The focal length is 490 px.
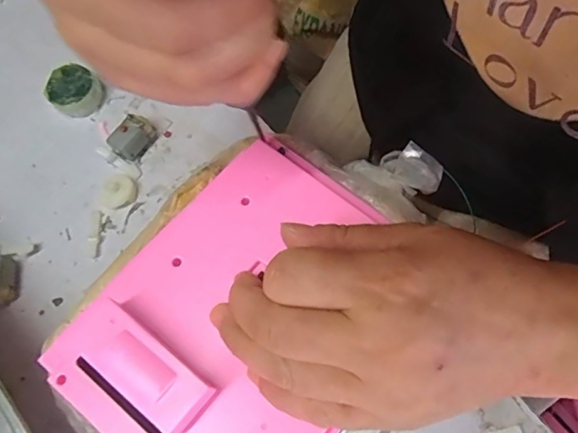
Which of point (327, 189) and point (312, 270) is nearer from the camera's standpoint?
point (312, 270)

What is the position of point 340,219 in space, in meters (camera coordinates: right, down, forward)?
(0.026, 0.002, 0.239)

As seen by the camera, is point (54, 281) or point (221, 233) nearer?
point (221, 233)

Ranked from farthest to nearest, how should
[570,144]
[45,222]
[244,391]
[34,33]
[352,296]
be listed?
[34,33]
[45,222]
[570,144]
[244,391]
[352,296]

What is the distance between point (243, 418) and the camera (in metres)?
0.210

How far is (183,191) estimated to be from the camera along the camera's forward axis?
0.271 m

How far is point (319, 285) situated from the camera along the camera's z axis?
0.174 meters

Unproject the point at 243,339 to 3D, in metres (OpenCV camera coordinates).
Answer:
(-0.018, 0.050, 0.200)

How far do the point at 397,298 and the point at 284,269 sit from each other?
4.2 cm

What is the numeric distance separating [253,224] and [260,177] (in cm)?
2.6

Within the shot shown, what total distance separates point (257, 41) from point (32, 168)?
22.9 centimetres

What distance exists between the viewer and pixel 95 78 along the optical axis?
342 millimetres

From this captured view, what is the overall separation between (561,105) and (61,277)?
28.8 cm

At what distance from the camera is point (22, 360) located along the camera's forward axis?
28.7 cm

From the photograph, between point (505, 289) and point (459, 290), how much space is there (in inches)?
0.84

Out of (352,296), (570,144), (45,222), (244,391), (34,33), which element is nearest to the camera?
(352,296)

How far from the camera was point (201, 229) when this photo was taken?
248 mm

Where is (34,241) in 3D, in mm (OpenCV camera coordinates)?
(-154, 16, 315)

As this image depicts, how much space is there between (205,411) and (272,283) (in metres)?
0.073

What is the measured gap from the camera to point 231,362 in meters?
0.220

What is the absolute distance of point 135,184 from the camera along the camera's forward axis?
321 millimetres

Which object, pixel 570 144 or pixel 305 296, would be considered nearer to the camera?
pixel 305 296

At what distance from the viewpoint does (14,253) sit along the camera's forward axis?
31.0 centimetres
